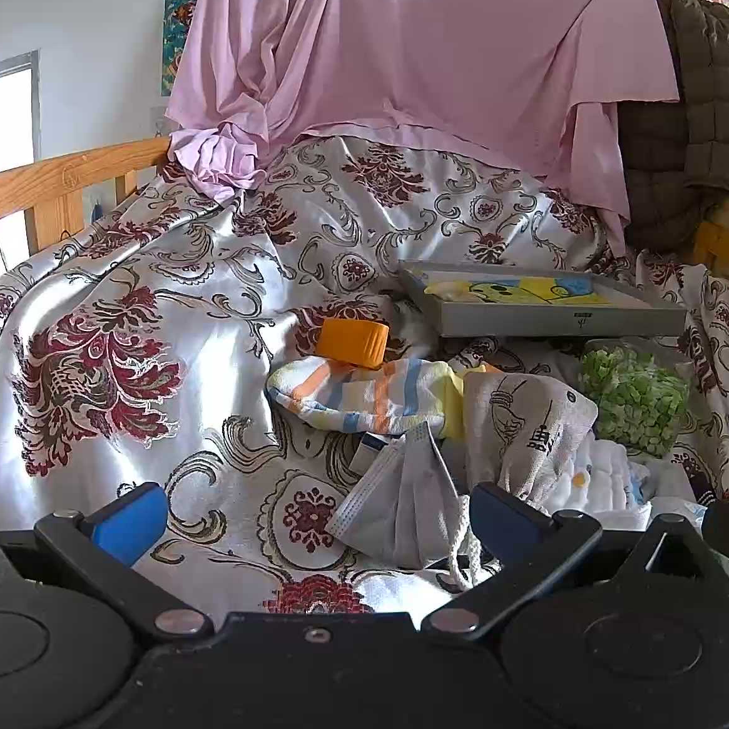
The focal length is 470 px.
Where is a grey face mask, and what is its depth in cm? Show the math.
Location: (398, 506)
Edge pixels: (373, 557), (444, 464)
Span in pixels = sqrt((444 - 373)^2 + (557 - 464)^2) = 117 px
Real span: about 6.8 cm
Distance from the camera = focal length * real span / span in pixels = 470 * 6.8 / 117 = 27.3 cm
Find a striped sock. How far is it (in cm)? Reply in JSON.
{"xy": [363, 397], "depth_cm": 36.1}
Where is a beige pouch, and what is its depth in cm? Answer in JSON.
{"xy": [532, 425], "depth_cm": 29.3}
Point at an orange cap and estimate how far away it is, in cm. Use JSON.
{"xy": [354, 343], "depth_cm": 42.4}
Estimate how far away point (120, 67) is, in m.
1.11
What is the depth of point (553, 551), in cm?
7.7
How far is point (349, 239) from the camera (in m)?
0.71
